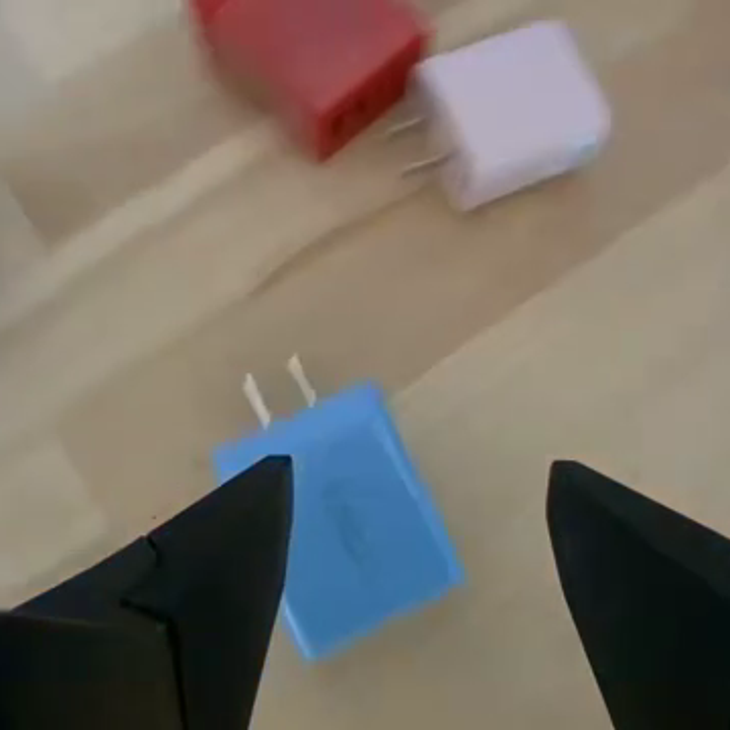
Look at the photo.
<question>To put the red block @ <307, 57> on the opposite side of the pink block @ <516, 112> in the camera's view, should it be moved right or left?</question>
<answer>right</answer>
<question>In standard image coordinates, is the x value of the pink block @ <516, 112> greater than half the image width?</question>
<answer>yes</answer>
